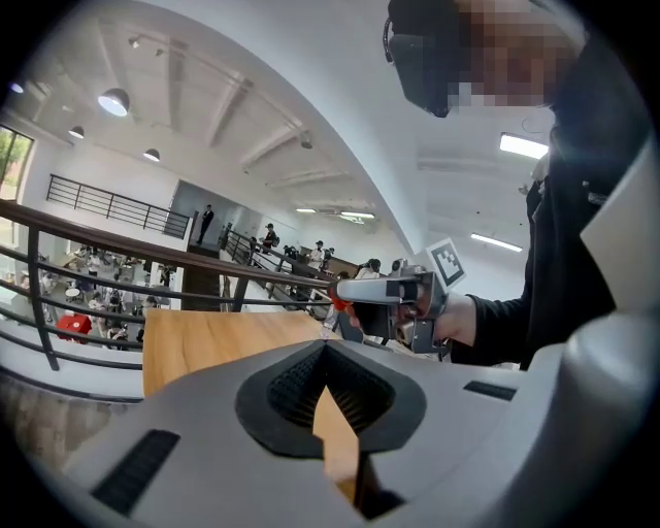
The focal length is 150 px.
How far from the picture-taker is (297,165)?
3.721 metres

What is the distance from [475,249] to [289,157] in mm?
5431

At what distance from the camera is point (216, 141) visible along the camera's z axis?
10.391ft

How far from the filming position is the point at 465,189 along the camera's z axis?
2.124 m

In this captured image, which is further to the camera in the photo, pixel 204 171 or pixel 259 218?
pixel 259 218

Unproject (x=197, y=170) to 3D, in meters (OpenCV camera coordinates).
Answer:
(-4.042, -2.997, 3.449)

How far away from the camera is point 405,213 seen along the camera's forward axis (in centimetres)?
215.3

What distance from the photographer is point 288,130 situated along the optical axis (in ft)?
8.285

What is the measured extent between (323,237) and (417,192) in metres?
3.840

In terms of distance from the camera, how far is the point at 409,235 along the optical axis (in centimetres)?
256.4

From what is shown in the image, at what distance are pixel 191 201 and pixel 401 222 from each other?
593.4 cm

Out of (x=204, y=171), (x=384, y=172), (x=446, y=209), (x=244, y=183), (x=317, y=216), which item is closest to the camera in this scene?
(x=384, y=172)

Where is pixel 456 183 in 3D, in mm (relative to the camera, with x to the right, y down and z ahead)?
(2233, -1521, 2122)

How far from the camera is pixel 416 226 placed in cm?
275.5

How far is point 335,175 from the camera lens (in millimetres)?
3502

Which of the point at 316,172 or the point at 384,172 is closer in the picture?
the point at 384,172

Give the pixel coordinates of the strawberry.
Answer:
(335, 302)

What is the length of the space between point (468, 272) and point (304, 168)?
16.919 feet
